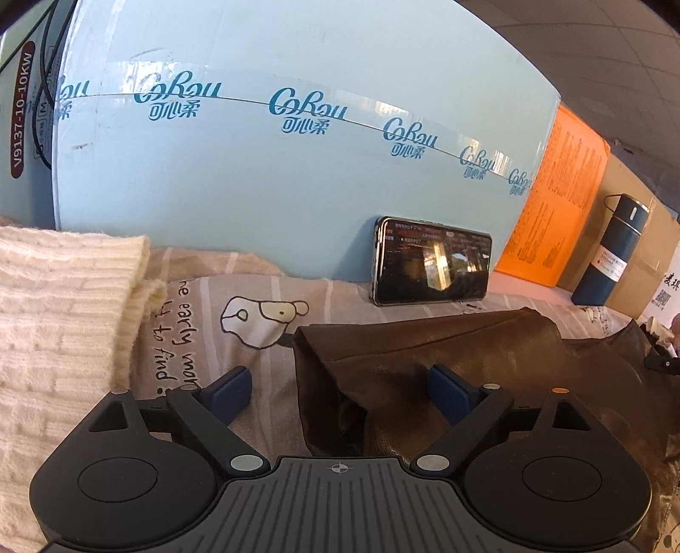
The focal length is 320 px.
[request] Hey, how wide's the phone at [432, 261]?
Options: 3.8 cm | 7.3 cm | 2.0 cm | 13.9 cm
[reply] 7.3 cm
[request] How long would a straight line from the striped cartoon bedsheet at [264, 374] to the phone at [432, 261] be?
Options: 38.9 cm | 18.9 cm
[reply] 18.9 cm
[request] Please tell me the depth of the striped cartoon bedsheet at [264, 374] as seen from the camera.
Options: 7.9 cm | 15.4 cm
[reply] 15.4 cm
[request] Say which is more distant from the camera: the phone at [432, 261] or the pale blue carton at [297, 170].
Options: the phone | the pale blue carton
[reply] the phone
